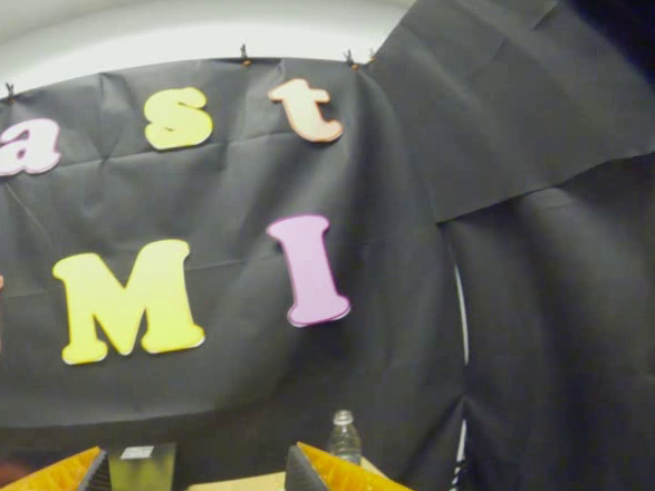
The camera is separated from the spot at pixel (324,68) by 126.2 centimetres.
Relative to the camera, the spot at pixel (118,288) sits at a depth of 74.9 centimetres.
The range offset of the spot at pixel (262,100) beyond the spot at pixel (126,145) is 22.0 centimetres.
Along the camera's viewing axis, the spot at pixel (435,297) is 104.9 centimetres out.
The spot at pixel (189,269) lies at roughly 83.8 centimetres from the camera.
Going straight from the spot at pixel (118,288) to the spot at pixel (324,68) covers 116.4 centimetres.
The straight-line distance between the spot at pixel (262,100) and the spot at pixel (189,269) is 68.8 centimetres.
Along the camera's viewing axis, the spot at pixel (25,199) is 70.9 centimetres out.
